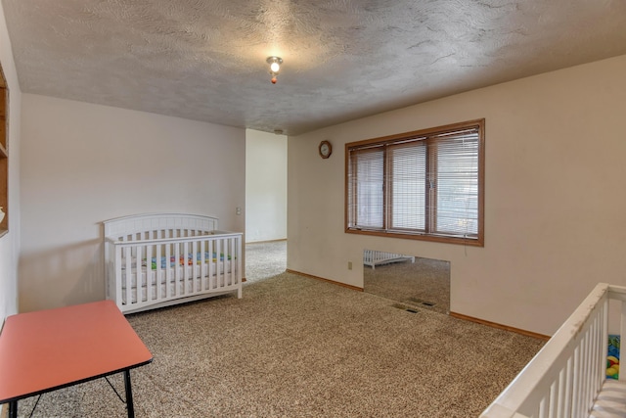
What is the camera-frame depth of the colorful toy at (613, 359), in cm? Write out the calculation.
Opposite edges: (615, 334), (612, 379)
Actual size across the line of sight: about 30.3 cm
Apparent size = sqrt((615 - 612)^2 + (379 - 334)^2) = 45 px
Focal length: about 330 px
Depth = focal length * actual size / apparent size = 330 * 30.3 / 45 = 222.2 cm
